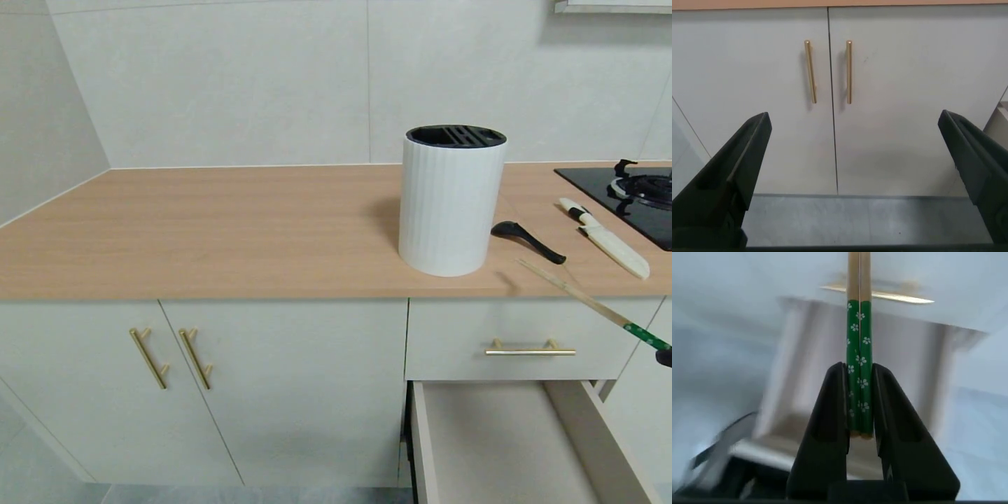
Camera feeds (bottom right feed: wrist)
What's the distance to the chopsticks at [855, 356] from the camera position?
around 12.3 cm
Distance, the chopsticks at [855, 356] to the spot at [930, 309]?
around 32.9 cm
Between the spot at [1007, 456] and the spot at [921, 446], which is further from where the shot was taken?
the spot at [1007, 456]
